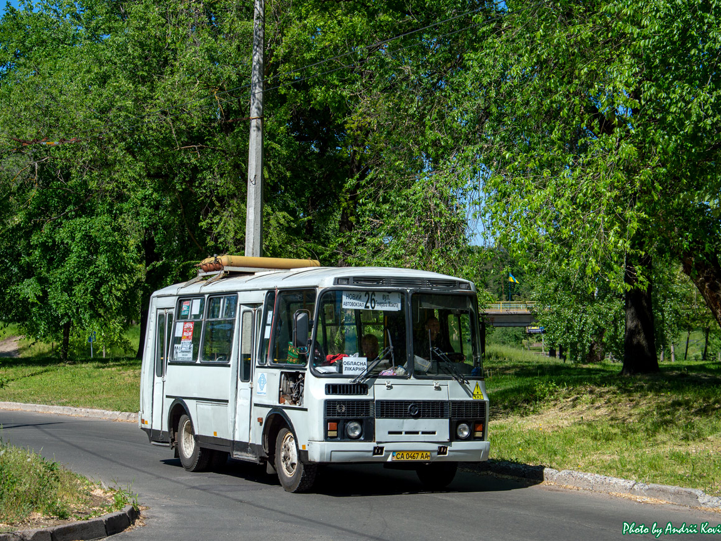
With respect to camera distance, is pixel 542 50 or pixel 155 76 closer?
pixel 542 50

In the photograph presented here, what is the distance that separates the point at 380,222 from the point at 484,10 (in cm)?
552

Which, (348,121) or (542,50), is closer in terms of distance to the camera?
(542,50)

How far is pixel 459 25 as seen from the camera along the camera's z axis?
1877 cm

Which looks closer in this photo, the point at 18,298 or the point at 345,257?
the point at 345,257

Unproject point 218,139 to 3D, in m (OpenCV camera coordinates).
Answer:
(-4.39, -4.04, 24.47)

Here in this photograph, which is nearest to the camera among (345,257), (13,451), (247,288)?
(13,451)

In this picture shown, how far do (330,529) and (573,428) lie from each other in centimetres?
786

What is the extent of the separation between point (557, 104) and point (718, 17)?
3.73 metres

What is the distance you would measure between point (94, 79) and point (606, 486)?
22387 millimetres

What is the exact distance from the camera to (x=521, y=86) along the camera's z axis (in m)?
14.7

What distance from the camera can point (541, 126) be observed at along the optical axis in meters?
14.9

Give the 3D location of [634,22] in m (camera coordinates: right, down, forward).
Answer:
(4.17, -3.76, 12.11)

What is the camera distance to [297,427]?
9.75 metres

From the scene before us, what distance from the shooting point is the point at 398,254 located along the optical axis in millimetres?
16505

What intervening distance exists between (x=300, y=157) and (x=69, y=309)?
11836 millimetres

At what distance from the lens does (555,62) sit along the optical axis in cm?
1422

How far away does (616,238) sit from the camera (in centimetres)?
1156

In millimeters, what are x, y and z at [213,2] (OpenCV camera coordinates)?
(-4550, -8277, 24503)

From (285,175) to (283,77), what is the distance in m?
2.99

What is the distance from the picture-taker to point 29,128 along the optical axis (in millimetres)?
26898

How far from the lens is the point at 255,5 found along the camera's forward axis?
1755cm

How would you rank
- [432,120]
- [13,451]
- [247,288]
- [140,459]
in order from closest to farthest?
[13,451], [247,288], [140,459], [432,120]
